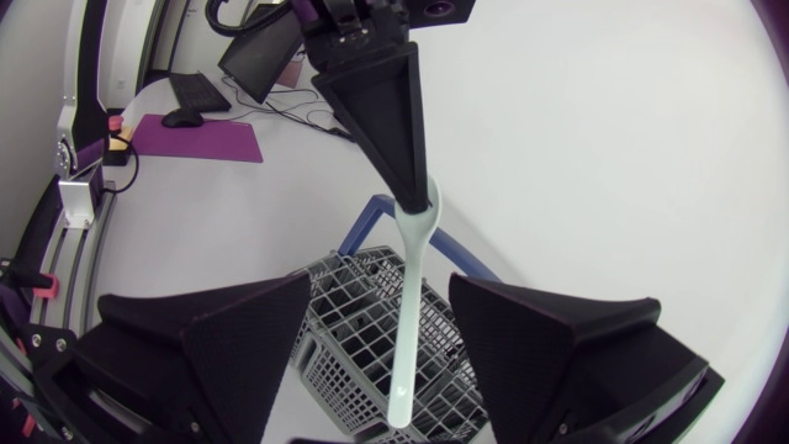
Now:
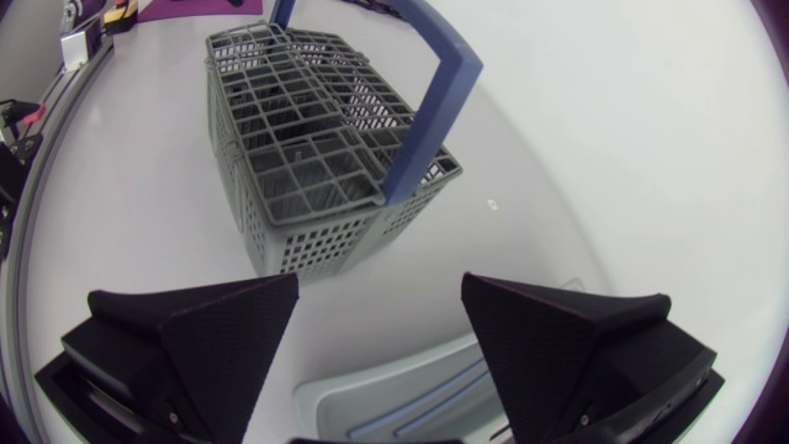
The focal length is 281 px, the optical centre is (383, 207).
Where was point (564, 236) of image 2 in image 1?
hidden
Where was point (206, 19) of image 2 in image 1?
[208, 165]
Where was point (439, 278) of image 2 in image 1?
hidden
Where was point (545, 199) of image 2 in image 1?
hidden
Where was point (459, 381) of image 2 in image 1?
out of view
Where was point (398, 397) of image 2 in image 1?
out of view
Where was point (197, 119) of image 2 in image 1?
hidden
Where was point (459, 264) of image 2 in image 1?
hidden
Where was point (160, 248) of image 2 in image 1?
out of view
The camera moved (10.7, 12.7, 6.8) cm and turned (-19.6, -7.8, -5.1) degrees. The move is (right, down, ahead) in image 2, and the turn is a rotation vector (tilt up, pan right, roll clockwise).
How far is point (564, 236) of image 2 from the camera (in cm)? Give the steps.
Same point in image 1: hidden, so can't triangulate
Depth by eye ≈ 45.4 cm
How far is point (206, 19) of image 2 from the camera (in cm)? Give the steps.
Same point in image 1: (208, 165)
Lens distortion: too large to triangulate
Depth by eye ≈ 42.5 cm
